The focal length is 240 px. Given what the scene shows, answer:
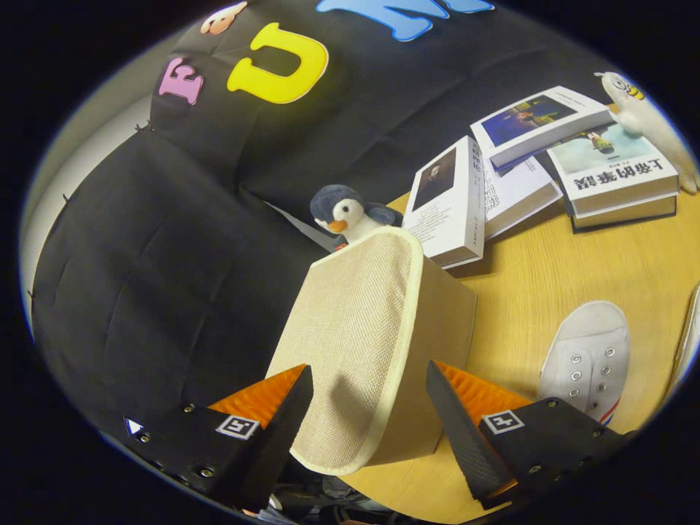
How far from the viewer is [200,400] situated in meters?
0.668

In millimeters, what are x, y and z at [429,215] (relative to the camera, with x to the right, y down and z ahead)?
(123, -85, 351)

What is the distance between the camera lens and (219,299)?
85.9 centimetres

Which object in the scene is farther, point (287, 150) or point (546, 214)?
point (287, 150)

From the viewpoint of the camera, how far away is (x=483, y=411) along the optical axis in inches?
2.81

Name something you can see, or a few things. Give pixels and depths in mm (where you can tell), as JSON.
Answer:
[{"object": "penguin plush", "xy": [345, 213], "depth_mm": 420}, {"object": "wooden table", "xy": [537, 270], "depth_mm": 223}, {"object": "white plush", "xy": [650, 120]}, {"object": "beige fabric storage box", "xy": [445, 321], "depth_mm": 215}, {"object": "white canvas shoe", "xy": [588, 357]}]

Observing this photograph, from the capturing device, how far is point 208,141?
80.0cm

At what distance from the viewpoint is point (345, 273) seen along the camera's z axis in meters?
0.251

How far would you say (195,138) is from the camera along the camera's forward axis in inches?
31.66

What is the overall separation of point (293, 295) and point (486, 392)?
3.165 ft

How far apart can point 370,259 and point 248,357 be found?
87.0 centimetres

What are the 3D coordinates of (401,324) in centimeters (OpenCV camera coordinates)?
(3.7, 5.2, 16.5)

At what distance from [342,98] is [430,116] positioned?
0.241m

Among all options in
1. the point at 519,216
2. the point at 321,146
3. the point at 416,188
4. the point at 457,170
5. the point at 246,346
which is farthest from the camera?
the point at 246,346

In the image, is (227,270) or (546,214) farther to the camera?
(227,270)

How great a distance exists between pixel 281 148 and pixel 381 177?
0.381 m

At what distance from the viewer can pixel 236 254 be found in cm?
94.1

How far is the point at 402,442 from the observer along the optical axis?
14.6cm
